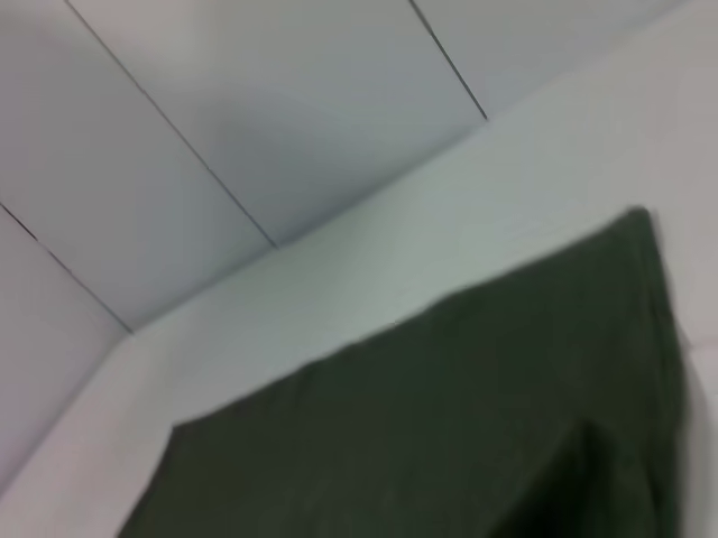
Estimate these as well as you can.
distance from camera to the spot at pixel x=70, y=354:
46 inches
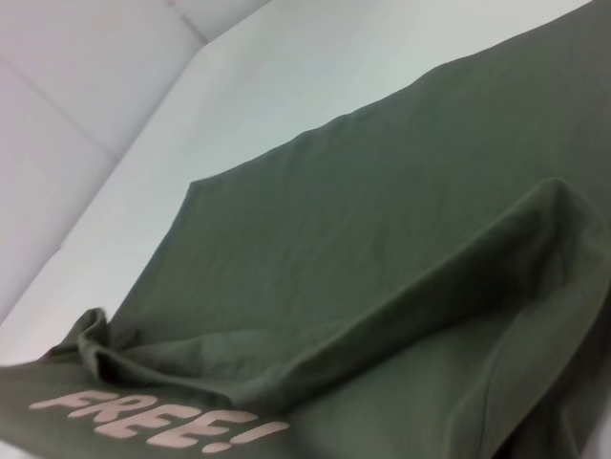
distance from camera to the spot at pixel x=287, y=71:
32 inches
